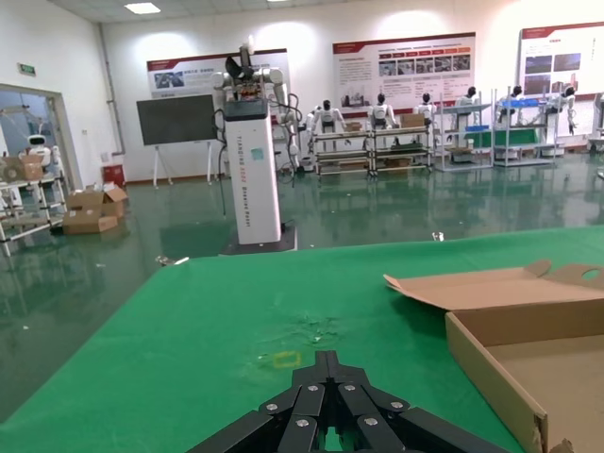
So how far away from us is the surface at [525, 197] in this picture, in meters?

~4.071 m

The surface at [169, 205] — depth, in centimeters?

~511.5 cm

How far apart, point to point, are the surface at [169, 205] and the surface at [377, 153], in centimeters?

~322.8 cm

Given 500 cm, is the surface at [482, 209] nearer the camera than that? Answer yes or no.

Yes

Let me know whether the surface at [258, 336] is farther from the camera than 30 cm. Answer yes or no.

Yes

